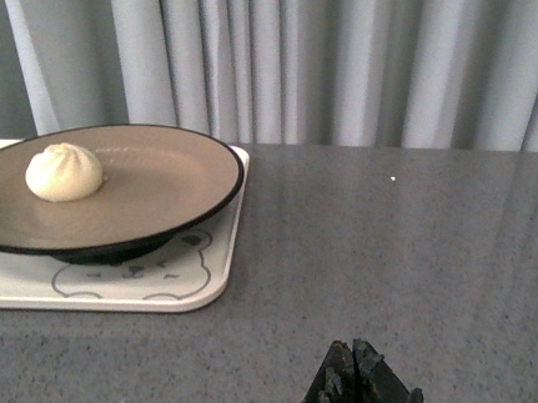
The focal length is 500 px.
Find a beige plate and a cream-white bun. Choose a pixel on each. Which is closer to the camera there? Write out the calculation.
Beige plate: at (147, 186), depth: about 44.6 cm
Cream-white bun: at (64, 171), depth: about 40.0 cm
Comparison: 40.0 < 44.6
Closer to the camera: cream-white bun
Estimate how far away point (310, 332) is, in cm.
32.9
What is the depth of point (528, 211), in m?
0.485
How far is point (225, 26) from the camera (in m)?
0.520
